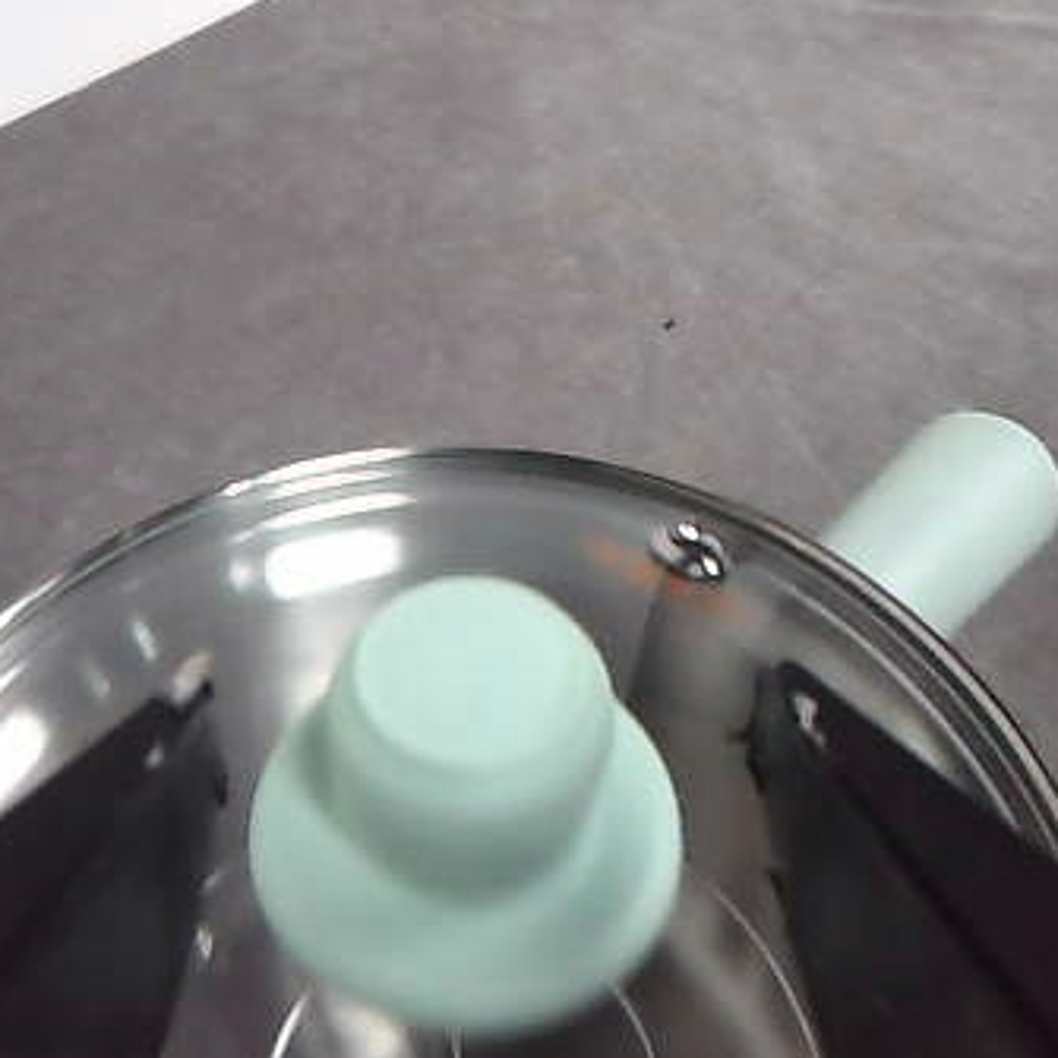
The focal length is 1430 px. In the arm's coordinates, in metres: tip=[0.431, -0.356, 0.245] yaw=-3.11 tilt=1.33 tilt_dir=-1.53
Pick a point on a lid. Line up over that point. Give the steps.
Lid: pixel (462, 797)
Where the gripper would land: (517, 1023)
Offset right in the image ≈ -0.005 m
Offset up in the image ≈ 0.012 m
Image right, in the arm's axes = (cos(yaw), sin(yaw)) = (cos(-3.11), sin(-3.11)) = (-1.000, -0.032)
Image up, in the arm's axes = (-sin(yaw), cos(yaw)) = (0.032, -1.000)
Move = offset right · image right + offset up · image up = -0.005 · (-1.000, -0.032) + 0.012 · (0.032, -1.000) = (0.005, -0.012) m
New position = tip + move = (0.431, -0.356) + (0.005, -0.012) = (0.436, -0.368) m
Length of the move = √(0.005² + (-0.012)²) = 0.013 m
Lined up before moving (within 0.02 m)? 0.013 < 0.02, so yes
